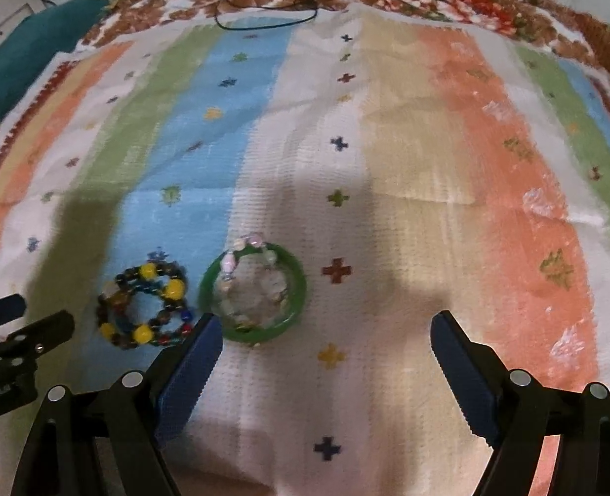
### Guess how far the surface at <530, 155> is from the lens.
24.4 centimeters.

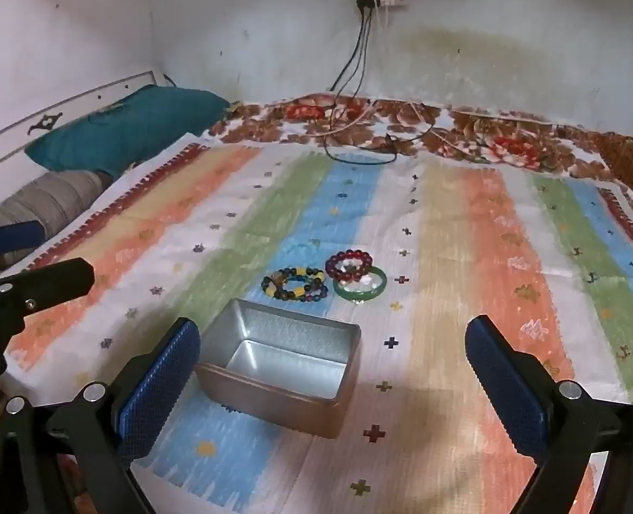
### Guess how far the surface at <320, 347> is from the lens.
34.2 centimeters.

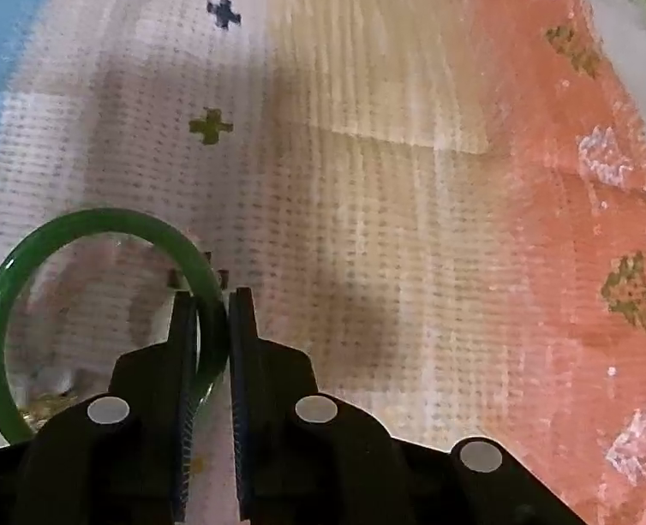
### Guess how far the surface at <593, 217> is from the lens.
21.5 centimeters.

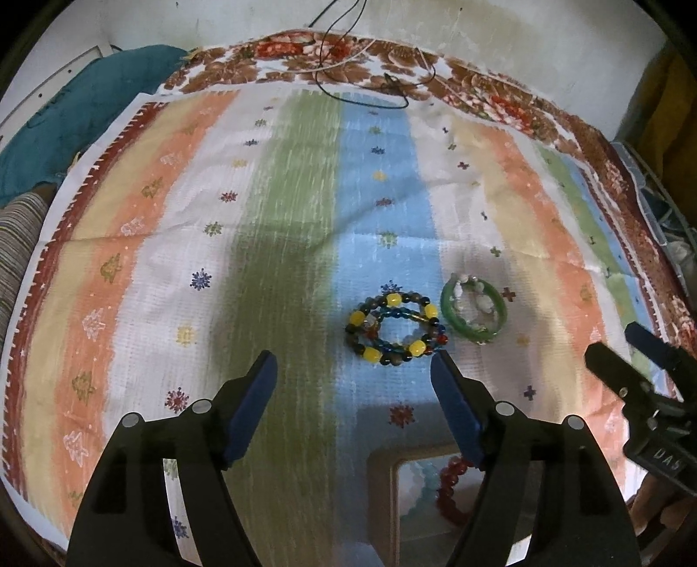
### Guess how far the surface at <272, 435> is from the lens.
17.5 centimeters.

